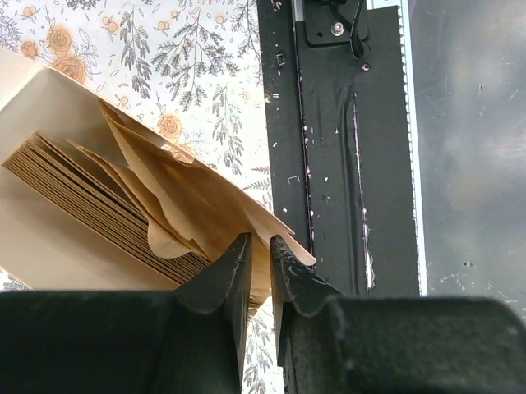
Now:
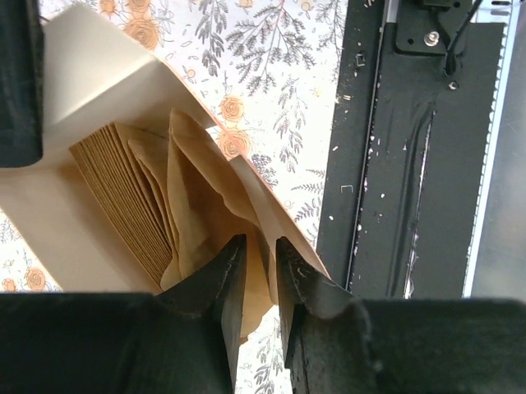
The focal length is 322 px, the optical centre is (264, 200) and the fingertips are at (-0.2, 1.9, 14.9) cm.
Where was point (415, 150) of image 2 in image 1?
[346, 131]
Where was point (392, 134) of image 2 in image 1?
[322, 121]
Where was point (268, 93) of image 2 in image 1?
[201, 105]
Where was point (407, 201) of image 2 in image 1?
[349, 180]
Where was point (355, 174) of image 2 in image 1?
[298, 164]
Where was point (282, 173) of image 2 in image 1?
[229, 177]
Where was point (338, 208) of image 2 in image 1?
[289, 199]
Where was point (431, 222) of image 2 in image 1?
[375, 195]
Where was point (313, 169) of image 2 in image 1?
[257, 167]
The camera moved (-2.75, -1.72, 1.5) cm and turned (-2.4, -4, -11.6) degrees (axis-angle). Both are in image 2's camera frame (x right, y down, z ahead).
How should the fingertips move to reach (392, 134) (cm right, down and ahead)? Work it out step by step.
In image 1: (322, 121)
Lens distortion: small
Corrected for the turn = (322, 121) rotated by (2.4, 4, 11.6) degrees = (363, 121)
Disparity in x = 363 - 392 = -29 px
Pixels from centre = 363 - 264 = 99 px
Depth = (focal length * move right - pixels from centre * move ahead) / disparity = (322 * (-2.75) - 99 * 1.5) / (-29) = (-885.5 - 148.5) / (-29) = -1034 / (-29) = 35.7 cm
Right of the camera ~ 14.4 cm
Down from the camera ~ -7.3 cm
From the fingertips = (right, down, depth) - fingertips = (14.4, -7.3, 35.7) - (-0.2, 1.9, 14.9) = (14.6, -9.2, 20.8) cm
Is that point where the fingertips would close? no
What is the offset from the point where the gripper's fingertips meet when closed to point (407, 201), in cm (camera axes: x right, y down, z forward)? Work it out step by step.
In image 1: (349, 180)
Lens distortion: small
Corrected for the turn = (349, 180) rotated by (2.4, 4, 11.6) degrees = (377, 186)
Disparity in x = 377 - 407 = -30 px
Pixels from centre = 377 - 264 = 113 px
Depth = (focal length * move right - pixels from centre * move ahead) / disparity = (322 * (-2.75) - 113 * 1.5) / (-30) = (-885.5 - 169.5) / (-30) = -1055 / (-30) = 35.2 cm
Right of the camera ~ 15.8 cm
Down from the camera ~ 0.2 cm
From the fingertips = (right, down, depth) - fingertips = (15.8, 0.2, 35.2) - (-0.2, 1.9, 14.9) = (16.0, -1.7, 20.3) cm
Is that point where the fingertips would close? no
